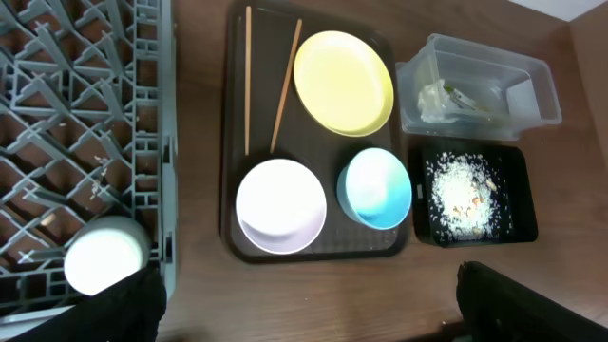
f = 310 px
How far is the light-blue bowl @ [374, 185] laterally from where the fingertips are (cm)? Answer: right by 10.9
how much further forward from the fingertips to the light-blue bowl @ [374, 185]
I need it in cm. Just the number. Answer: 36.3
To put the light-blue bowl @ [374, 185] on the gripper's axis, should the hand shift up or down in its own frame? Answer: down
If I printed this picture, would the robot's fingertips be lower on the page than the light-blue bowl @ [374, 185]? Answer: yes
